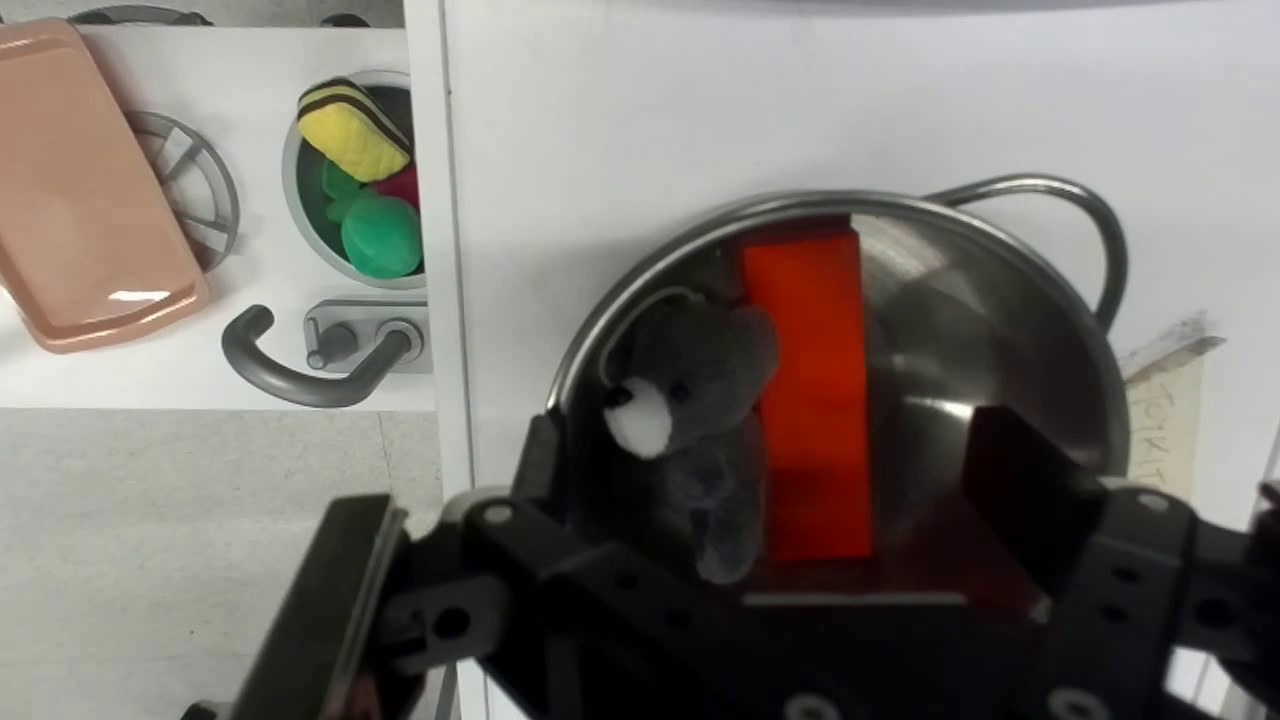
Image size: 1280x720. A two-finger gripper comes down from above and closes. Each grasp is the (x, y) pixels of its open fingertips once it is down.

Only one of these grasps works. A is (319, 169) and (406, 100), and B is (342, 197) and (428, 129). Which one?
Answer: A

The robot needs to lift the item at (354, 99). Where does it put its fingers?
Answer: [[311, 152], [396, 98]]

